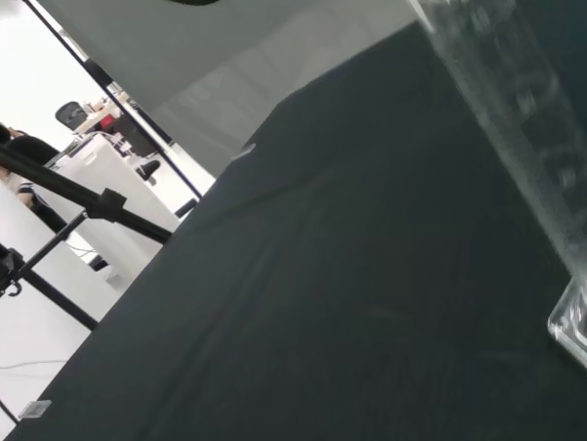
Q: Estimate the real-world distance between the spot at pixel <87, 114> and the spot at pixel <402, 56>. (in mm)
A: Roughly 6337 millimeters.
Q: distance camera the spot at pixel <123, 275>
(in mm)
A: Estimated at 3047 millimeters.
Q: Need the farther of the spot at pixel <413, 423> and the spot at pixel <572, 418> from the camera.
A: The spot at pixel <413, 423> is further away.
Q: What depth does the camera see the spot at pixel <482, 319> at? (in mm)
A: Approximately 287 millimeters.
